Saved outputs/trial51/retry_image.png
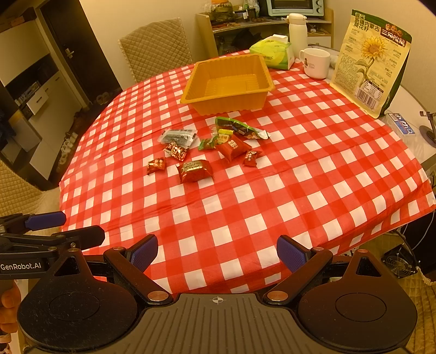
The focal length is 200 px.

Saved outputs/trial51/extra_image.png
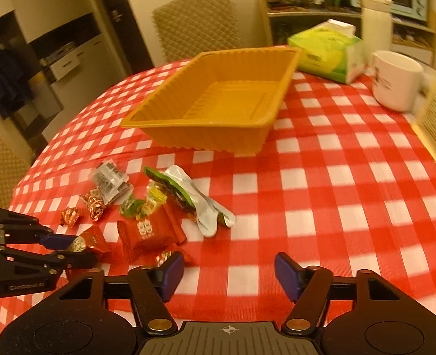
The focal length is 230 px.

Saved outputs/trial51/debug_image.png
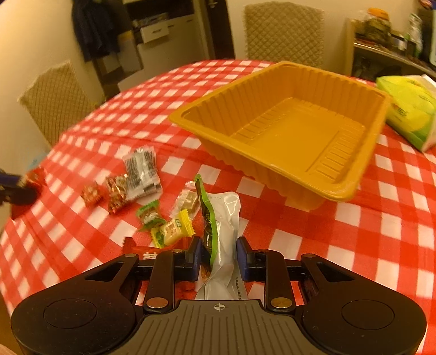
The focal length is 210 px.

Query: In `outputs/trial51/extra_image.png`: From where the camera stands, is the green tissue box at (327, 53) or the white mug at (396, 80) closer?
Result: white mug
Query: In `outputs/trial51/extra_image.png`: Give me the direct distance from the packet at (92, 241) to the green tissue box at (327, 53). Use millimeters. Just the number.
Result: 470
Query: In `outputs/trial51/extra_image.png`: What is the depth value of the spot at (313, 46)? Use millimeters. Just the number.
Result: 373
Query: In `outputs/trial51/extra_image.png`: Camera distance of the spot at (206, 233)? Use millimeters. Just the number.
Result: 214
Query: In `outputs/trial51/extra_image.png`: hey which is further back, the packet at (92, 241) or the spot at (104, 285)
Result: packet at (92, 241)
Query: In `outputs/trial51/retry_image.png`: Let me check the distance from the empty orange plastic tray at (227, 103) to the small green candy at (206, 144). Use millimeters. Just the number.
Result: 120
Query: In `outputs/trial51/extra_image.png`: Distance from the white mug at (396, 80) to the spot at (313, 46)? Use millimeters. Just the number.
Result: 178
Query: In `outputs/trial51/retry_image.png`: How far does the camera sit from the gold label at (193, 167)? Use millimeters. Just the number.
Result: 358
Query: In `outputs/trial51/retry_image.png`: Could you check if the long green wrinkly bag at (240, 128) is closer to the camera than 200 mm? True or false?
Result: false
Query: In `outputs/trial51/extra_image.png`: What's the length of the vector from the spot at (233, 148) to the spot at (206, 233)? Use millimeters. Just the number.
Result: 124
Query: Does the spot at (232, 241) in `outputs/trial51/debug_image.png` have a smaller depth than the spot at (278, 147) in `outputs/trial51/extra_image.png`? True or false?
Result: true
